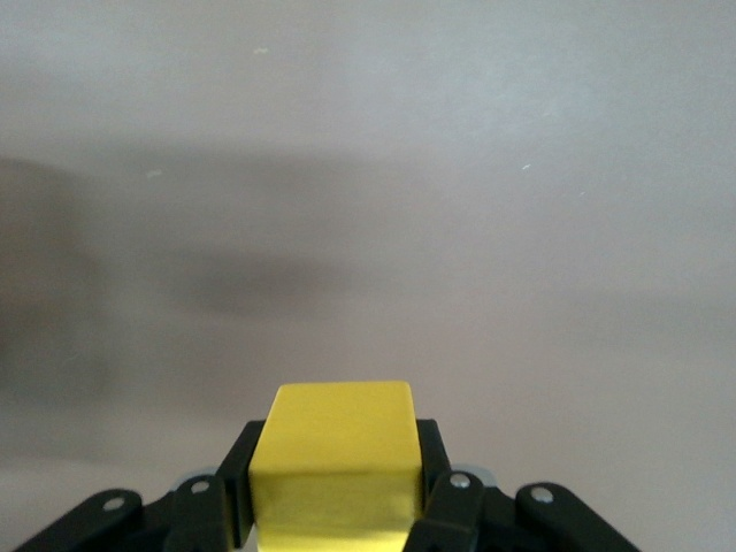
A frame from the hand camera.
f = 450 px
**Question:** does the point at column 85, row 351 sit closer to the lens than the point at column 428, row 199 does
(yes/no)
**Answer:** no

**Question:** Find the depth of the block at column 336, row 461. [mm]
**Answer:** Close to 137 mm.

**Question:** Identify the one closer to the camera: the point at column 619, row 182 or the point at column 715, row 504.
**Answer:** That would be the point at column 619, row 182.

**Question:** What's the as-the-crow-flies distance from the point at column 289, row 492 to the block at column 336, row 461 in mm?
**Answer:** ~17 mm

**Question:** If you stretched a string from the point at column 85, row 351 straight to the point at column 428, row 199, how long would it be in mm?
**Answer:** They're about 403 mm apart.

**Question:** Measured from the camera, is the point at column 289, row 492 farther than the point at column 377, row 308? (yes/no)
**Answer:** no

